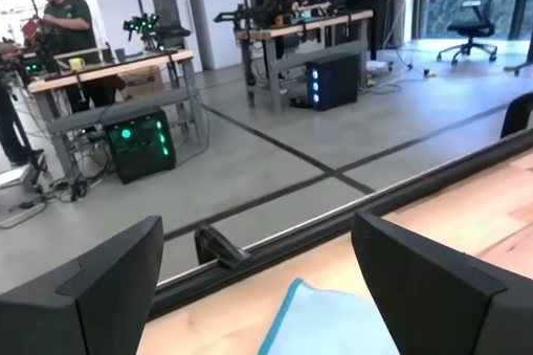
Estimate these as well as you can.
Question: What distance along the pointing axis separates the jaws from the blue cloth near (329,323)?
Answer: 0.121 m

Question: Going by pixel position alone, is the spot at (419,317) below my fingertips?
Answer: Yes

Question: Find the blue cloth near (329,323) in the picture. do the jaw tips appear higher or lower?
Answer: Higher

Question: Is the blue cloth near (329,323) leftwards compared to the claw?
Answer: No

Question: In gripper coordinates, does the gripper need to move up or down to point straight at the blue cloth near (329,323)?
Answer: Down

